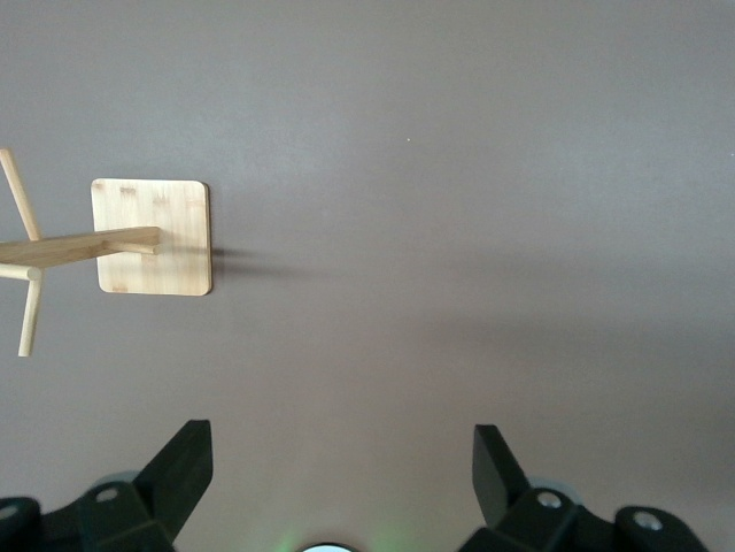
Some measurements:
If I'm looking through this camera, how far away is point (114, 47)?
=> 58.0 cm
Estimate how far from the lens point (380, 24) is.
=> 56.7 cm
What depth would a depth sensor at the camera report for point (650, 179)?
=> 59.4 cm
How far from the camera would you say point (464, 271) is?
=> 62.4 cm
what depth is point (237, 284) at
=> 63.4 cm
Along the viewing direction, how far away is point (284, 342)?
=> 64.8 cm
